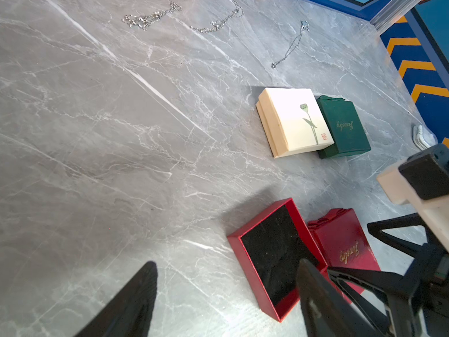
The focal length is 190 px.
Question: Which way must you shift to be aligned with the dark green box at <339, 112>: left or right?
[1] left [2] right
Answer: 2

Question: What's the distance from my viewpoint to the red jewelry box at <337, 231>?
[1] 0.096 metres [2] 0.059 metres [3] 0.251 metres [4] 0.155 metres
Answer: 3

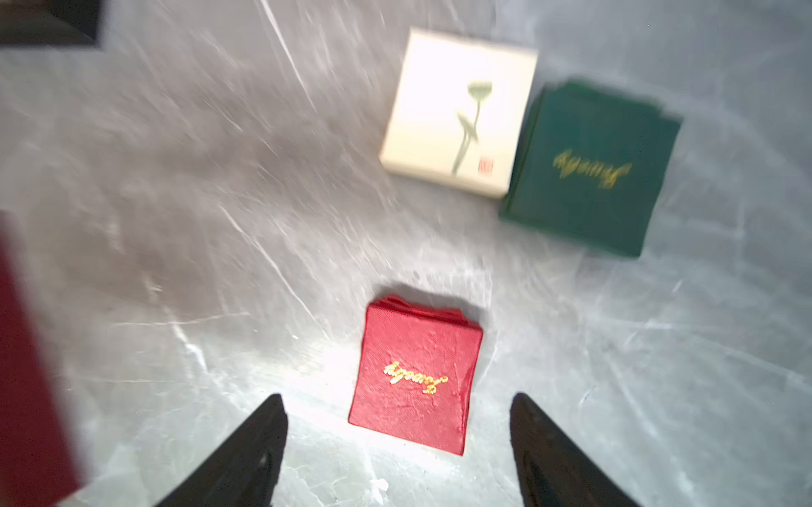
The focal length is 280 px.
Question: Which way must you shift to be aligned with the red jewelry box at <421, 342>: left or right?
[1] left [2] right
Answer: 2

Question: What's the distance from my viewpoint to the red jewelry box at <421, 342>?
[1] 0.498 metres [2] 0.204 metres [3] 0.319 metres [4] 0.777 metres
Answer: 2

